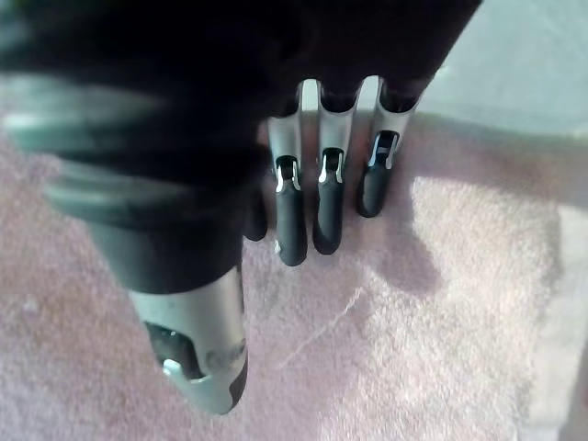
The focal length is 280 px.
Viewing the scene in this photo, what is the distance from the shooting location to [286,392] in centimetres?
14.3

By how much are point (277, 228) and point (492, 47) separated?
13.0cm

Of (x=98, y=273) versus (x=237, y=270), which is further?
(x=98, y=273)

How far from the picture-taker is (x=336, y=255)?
0.454 feet

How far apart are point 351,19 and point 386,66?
21 millimetres

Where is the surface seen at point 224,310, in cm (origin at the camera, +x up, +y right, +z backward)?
(-1.9, -1.5, -6.7)

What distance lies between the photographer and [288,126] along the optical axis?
11.4cm

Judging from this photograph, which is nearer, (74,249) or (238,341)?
(238,341)

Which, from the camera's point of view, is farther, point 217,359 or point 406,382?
point 406,382

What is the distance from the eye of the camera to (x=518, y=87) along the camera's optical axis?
0.422 feet

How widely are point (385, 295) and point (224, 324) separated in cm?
9.7

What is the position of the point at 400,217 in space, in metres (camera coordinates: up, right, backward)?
(0.006, 0.056, -0.136)

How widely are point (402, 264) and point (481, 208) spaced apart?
0.047m

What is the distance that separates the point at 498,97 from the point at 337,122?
8.3 centimetres

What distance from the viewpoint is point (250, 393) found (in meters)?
0.142

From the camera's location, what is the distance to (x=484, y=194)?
0.441ft

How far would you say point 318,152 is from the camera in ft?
0.410

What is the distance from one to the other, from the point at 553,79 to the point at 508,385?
155 millimetres

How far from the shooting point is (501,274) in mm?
139

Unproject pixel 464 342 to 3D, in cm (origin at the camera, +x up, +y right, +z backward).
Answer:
(-5.8, 9.2, -14.2)

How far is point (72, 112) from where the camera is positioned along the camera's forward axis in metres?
0.041
